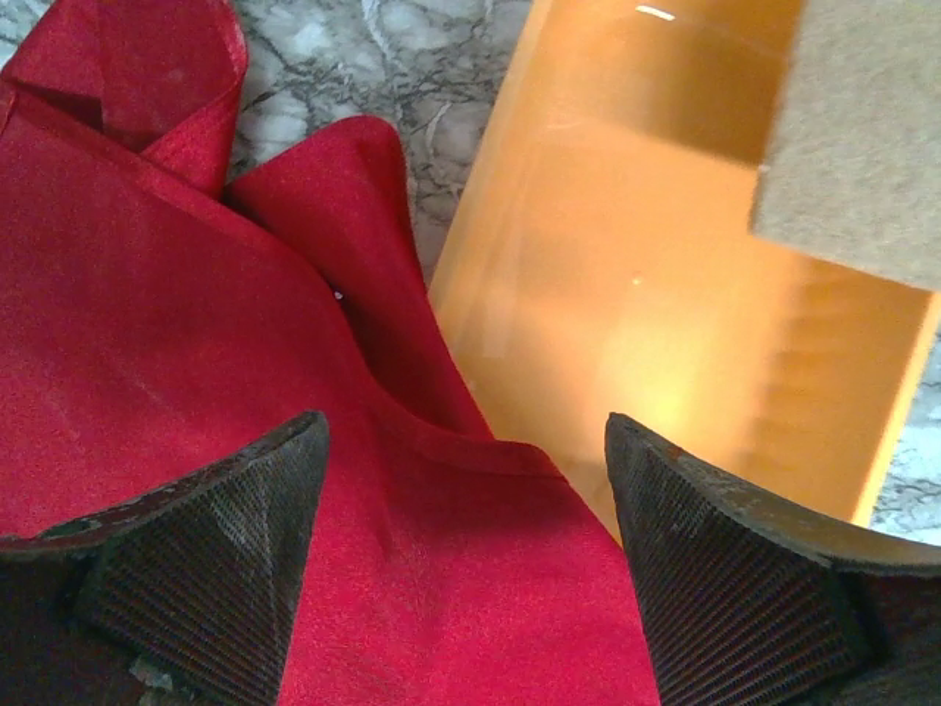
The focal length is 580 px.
Is the glossy red cloth located at (x=177, y=368) beyond where the jaws end up after a 8.5 cm advance along their pointing direction?
A: Yes B: No
B: No
Is the shallow orange-yellow plastic storage basket located at (x=662, y=324) beyond where the jaws end up after a 20 cm advance along their pointing direction?
A: Yes B: No
B: No
Please report the left/right offset of the glossy red cloth located at (x=177, y=368) from the gripper.
A: left: 10 cm B: right: 10 cm
A: left: 10 cm
Right or left: which way to slide the gripper toward the shallow orange-yellow plastic storage basket located at (x=662, y=324)?
A: right B: left
A: right
